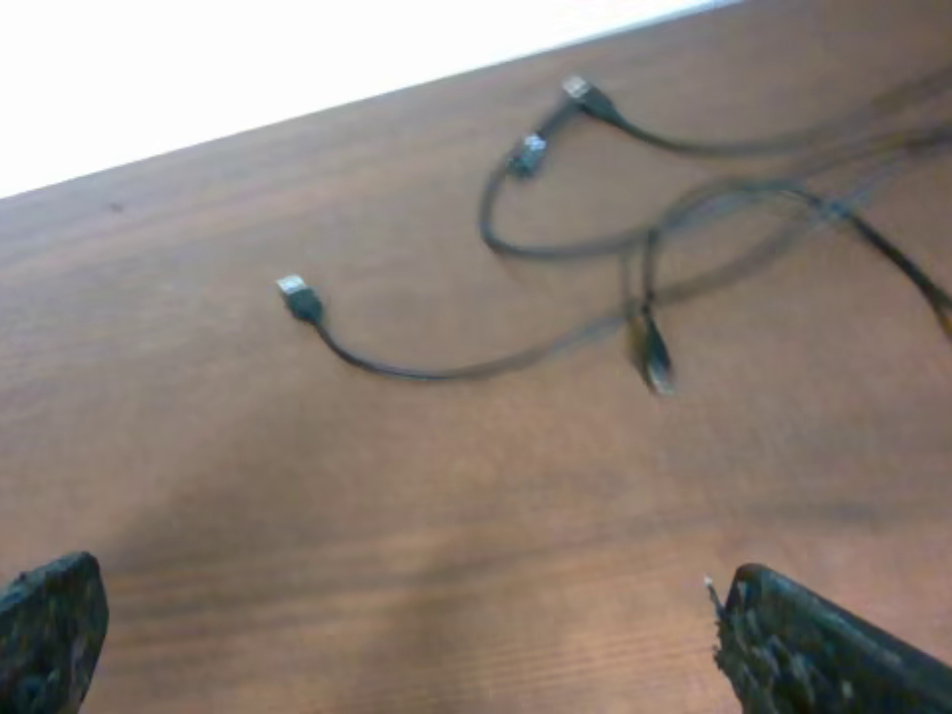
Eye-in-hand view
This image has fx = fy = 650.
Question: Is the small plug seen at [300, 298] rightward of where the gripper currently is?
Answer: no

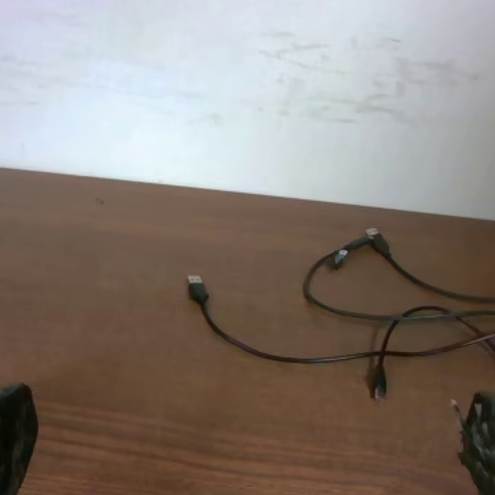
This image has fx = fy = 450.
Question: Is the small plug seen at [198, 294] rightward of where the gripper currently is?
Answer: no

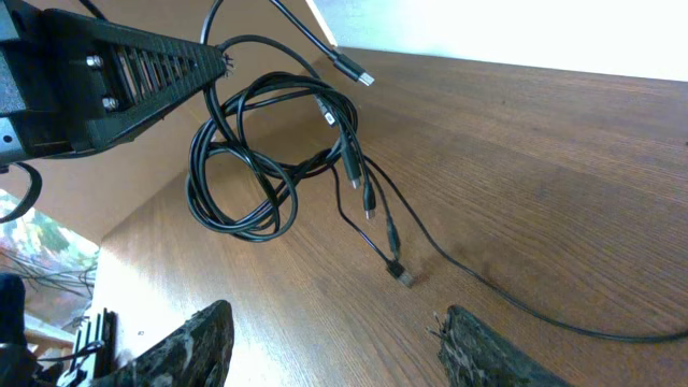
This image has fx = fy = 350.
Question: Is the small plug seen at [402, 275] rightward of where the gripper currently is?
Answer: yes

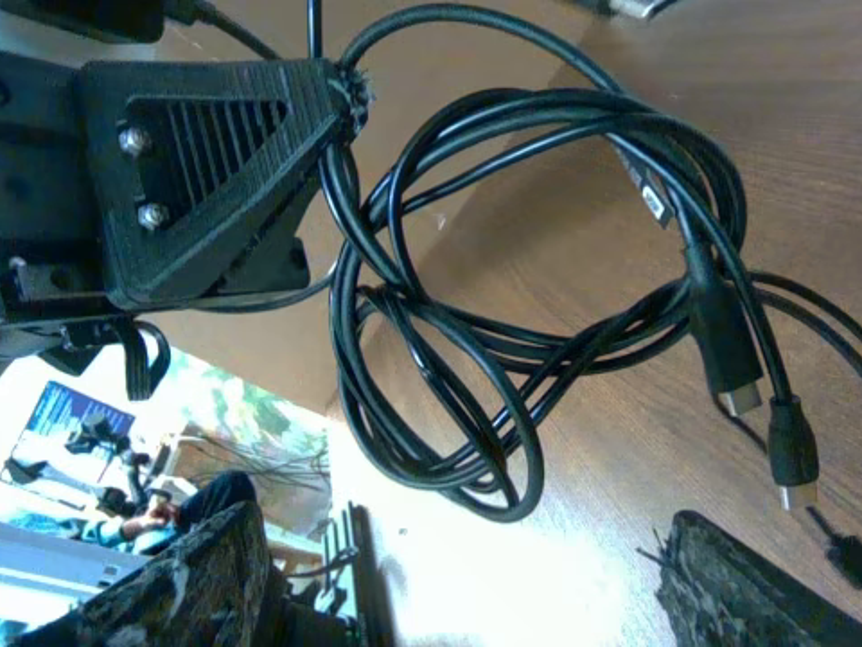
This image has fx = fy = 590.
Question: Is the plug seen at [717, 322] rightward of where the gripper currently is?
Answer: yes

